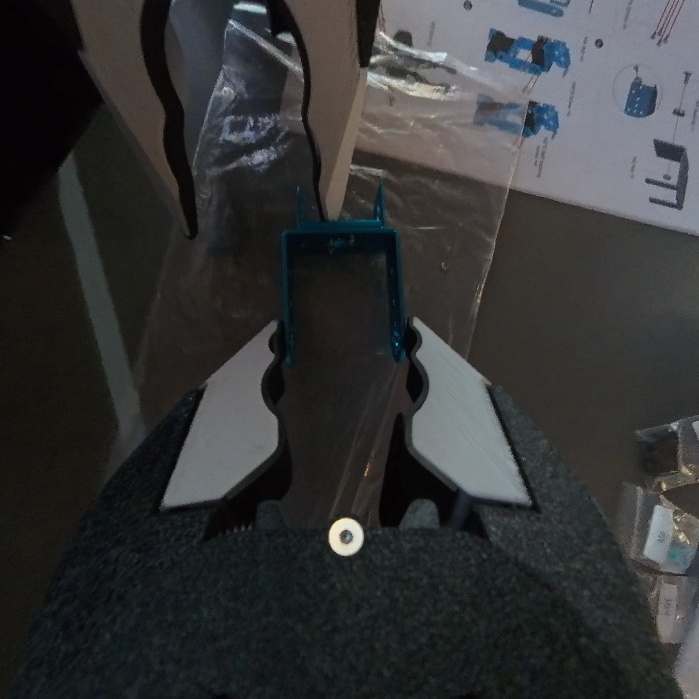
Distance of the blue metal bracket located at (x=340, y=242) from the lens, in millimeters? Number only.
150
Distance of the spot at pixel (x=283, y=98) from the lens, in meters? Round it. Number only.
0.17
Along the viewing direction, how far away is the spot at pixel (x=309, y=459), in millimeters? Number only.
164
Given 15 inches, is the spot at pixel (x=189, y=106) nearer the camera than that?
yes
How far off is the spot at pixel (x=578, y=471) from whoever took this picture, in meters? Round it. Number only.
0.18
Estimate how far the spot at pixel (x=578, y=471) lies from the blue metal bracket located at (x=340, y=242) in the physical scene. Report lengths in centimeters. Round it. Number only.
19
